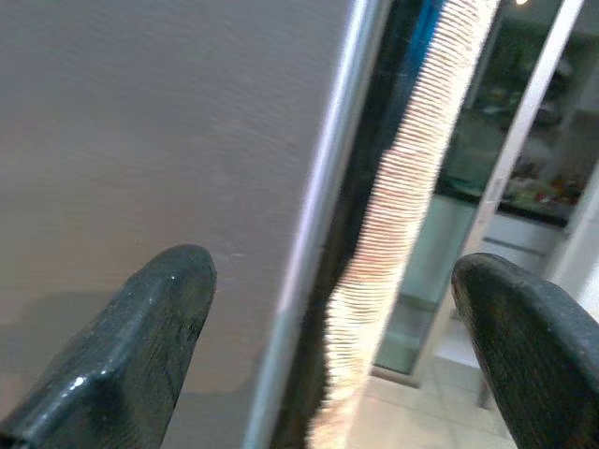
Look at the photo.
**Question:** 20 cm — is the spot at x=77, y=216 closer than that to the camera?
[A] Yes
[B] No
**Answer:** A

